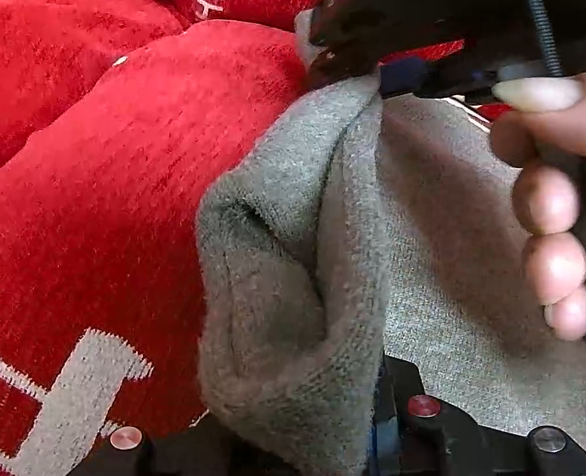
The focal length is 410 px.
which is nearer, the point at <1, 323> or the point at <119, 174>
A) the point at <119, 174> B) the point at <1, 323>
B

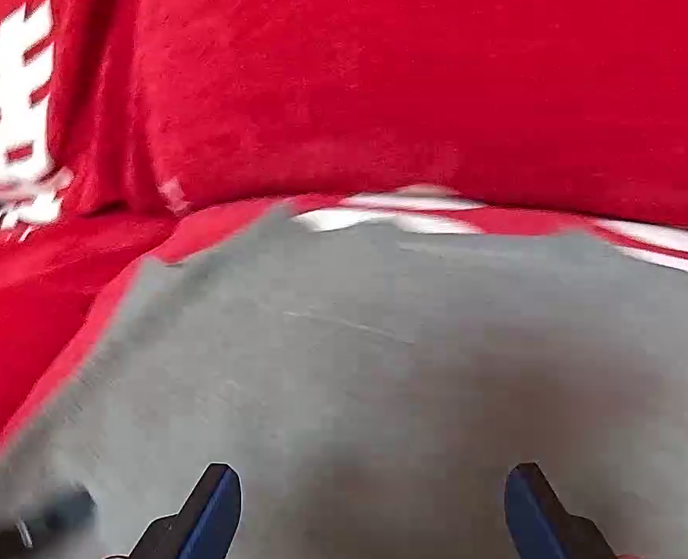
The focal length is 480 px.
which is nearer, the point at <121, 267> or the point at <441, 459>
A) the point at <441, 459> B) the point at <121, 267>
A

